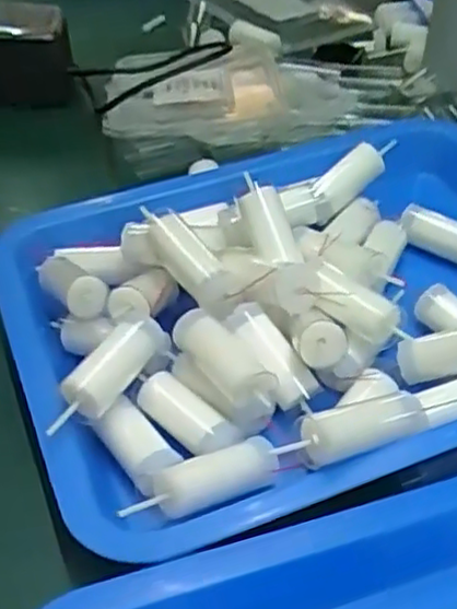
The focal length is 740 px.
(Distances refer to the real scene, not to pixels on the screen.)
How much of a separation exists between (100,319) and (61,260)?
0.053 meters

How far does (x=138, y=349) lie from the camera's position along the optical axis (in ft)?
1.043

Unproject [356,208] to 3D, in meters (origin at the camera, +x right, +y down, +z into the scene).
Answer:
(0.071, -0.052, 0.412)

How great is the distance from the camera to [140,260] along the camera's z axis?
0.382m

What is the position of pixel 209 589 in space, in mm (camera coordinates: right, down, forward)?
(-7, 97, 243)

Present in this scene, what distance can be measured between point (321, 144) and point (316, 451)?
23.6 centimetres

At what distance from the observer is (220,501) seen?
272mm

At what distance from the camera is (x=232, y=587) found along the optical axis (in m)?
0.245

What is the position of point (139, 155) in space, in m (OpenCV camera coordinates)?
(-0.056, -0.094, 0.506)

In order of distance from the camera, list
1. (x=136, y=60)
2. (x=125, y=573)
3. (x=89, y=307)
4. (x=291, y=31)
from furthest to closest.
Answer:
(x=291, y=31) > (x=136, y=60) > (x=89, y=307) > (x=125, y=573)

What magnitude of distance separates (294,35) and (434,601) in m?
0.566

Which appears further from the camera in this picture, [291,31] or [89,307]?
[291,31]

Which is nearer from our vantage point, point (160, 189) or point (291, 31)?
point (160, 189)

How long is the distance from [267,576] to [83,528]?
68 millimetres

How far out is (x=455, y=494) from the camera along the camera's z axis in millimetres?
273

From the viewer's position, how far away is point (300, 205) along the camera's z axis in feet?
1.290

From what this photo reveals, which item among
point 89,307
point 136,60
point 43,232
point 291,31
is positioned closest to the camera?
point 89,307

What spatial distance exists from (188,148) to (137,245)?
142 millimetres

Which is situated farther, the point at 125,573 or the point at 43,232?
the point at 43,232

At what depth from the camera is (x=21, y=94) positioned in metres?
0.582

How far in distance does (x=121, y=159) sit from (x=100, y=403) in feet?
0.806

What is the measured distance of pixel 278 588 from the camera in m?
0.254

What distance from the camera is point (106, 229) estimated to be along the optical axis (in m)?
0.407
